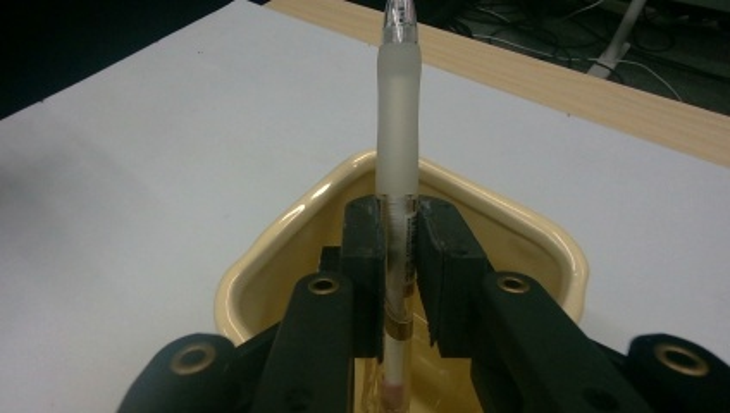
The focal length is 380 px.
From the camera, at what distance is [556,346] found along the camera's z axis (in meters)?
0.056

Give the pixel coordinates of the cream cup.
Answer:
[260, 265]

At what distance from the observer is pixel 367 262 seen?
0.251 feet

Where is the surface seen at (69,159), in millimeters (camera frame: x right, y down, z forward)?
(-238, -38, 300)

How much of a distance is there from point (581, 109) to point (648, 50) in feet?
4.872

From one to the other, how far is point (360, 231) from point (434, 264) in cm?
1.8

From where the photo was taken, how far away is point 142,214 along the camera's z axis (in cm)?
26.1

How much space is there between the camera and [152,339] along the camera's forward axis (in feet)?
0.676

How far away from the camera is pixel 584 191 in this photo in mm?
250

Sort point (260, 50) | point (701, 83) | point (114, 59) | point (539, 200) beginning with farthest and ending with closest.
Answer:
point (701, 83) > point (114, 59) > point (260, 50) > point (539, 200)

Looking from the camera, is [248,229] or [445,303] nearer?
[445,303]

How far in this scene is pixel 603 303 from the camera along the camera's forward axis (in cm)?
20.4

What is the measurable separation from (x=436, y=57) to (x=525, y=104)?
0.400 ft

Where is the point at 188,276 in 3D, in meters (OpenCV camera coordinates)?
(-0.108, 0.043, 0.230)

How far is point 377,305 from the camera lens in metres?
0.079

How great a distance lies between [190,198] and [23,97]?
11.27 inches

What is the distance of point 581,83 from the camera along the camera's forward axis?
1.163ft

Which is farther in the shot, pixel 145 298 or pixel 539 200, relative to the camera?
pixel 539 200
